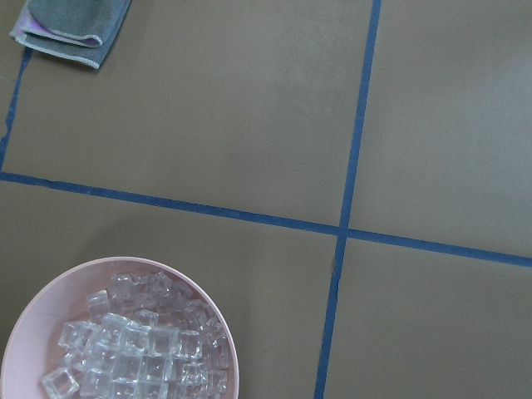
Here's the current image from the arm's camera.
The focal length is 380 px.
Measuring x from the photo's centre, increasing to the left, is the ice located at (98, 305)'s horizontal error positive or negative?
Positive.
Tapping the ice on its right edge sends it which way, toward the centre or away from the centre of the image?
Away from the centre.
